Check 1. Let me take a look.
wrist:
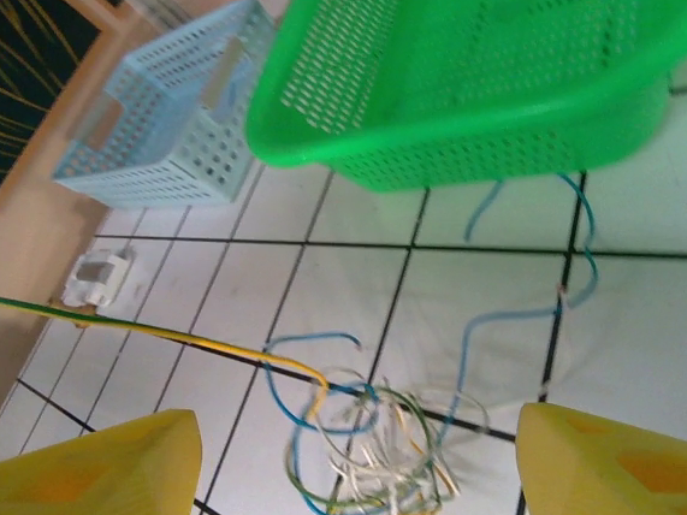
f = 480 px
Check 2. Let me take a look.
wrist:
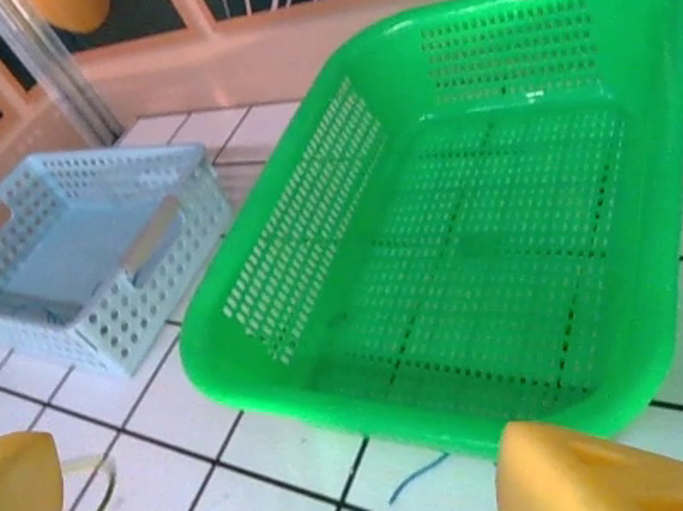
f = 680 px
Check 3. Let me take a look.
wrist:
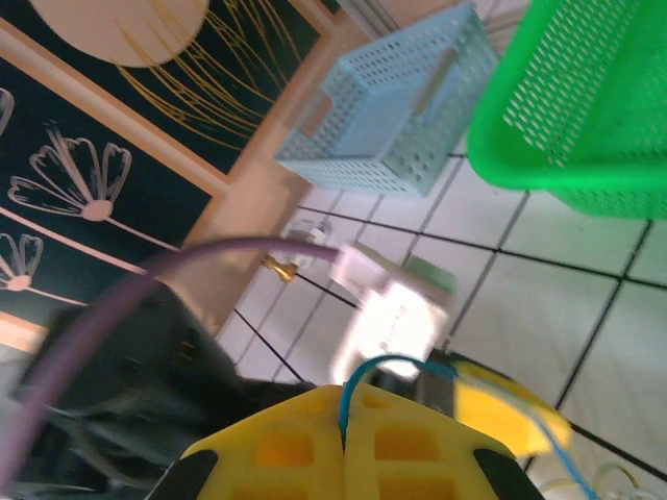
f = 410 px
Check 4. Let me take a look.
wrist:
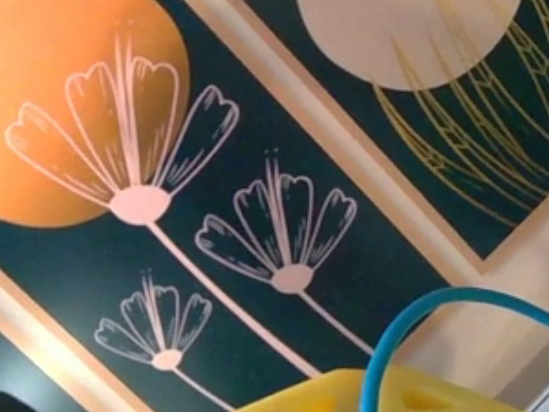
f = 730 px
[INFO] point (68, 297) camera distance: 74.2 centimeters.
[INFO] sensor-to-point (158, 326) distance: 75.3 centimeters.
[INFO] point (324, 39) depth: 72.6 centimeters.
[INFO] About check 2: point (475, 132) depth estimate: 57.7 centimeters.
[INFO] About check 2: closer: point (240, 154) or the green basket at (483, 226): The green basket at (483, 226).
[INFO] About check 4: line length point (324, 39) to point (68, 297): 36.0 centimeters.
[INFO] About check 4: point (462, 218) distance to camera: 76.5 centimeters.
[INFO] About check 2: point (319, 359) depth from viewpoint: 48.0 centimeters.
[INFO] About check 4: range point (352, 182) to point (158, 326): 24.3 centimeters.
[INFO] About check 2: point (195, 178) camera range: 57.9 centimeters.
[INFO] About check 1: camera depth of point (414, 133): 21.8 centimeters.
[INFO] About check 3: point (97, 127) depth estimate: 60.3 centimeters.
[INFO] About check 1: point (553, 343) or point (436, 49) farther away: Point (436, 49).
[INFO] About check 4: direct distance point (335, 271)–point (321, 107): 17.2 centimeters.
